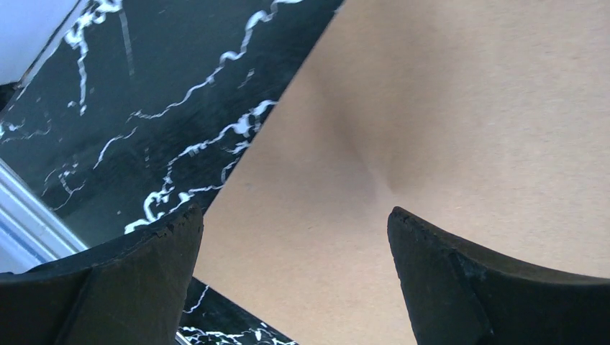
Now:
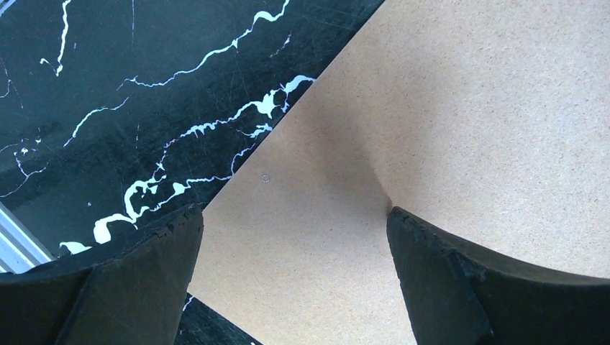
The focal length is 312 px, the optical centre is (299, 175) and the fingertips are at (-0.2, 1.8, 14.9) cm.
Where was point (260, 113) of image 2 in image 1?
[237, 134]
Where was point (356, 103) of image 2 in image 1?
[311, 122]
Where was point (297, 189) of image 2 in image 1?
[275, 195]
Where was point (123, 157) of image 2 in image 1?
[138, 174]
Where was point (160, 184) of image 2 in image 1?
[169, 194]
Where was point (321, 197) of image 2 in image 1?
[297, 200]
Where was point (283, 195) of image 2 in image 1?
[265, 200]
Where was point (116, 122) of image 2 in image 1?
[130, 147]
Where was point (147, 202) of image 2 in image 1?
[162, 209]
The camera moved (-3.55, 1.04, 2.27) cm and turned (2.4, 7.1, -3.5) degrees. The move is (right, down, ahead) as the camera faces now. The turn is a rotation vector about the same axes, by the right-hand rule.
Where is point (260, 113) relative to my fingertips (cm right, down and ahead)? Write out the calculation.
Same point in image 1: (237, 134)
Lens distortion: small
Without the rotation = (237, 134) rotated by (-2.4, -7.1, 3.5) degrees = (198, 141)
Parallax in x = 198 − 260 = -62 px
Pixels from centre = 198 − 299 = -101 px
Depth = (focal length × move right − pixels from centre × move ahead) ÷ parallax = (312 × (-3.55) − (-101) × 2.27) ÷ (-62) = (-1107.6 − (-229.27)) ÷ (-62) = -878.33 ÷ (-62) = 14.2 cm
Right of the camera = (x − centre x) × depth ÷ focal length = (260 − 299) × 14.2 ÷ 312 = -1.8 cm
Down from the camera = (y − centre y) × depth ÷ focal length = (113 − 175) × 14.2 ÷ 312 = -2.8 cm
From the fingertips = (right, down, depth) − fingertips = (-1.8, -2.8, 14.2) − (-0.2, 1.8, 14.9) = (-1.6, -4.6, -0.7) cm
Is that point where the fingertips would close? no
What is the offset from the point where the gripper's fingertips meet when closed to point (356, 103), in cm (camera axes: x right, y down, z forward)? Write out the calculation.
Same point in image 1: (311, 122)
Lens distortion: small
Without the rotation = (311, 122) rotated by (-2.4, -7.1, 3.5) degrees = (275, 135)
Parallax in x = 275 − 356 = -81 px
Pixels from centre = 275 − 299 = -24 px
Depth = (focal length × move right − pixels from centre × move ahead) ÷ parallax = (312 × (-3.55) − (-24) × 2.27) ÷ (-81) = (-1107.6 − (-54.48)) ÷ (-81) = -1053.12 ÷ (-81) = 13.0 cm
Right of the camera = (x − centre x) × depth ÷ focal length = (356 − 299) × 13.0 ÷ 312 = 2.4 cm
Down from the camera = (y − centre y) × depth ÷ focal length = (103 − 175) × 13.0 ÷ 312 = -3.0 cm
From the fingertips = (right, down, depth) − fingertips = (2.4, -3.0, 13.0) − (-0.2, 1.8, 14.9) = (2.6, -4.8, -1.9) cm
Is that point where the fingertips would close? no
